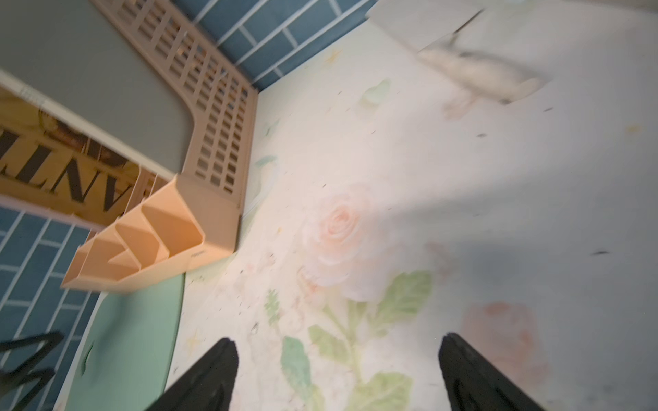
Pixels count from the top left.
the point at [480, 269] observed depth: 16.2 cm
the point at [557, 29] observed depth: 19.3 cm
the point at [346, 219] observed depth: 23.7 cm
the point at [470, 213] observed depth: 17.8 cm
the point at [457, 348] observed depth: 8.0 cm
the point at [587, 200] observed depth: 14.6 cm
